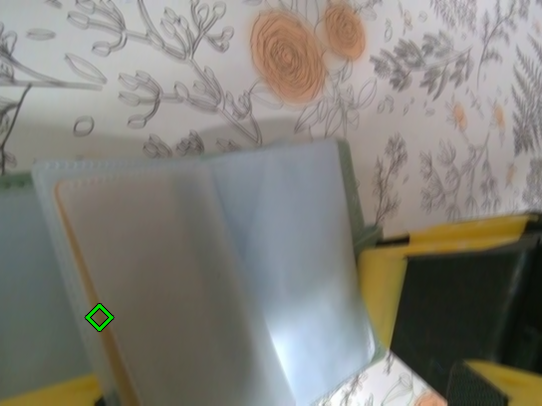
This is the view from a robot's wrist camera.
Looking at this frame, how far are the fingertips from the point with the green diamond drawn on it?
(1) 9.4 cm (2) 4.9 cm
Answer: (2)
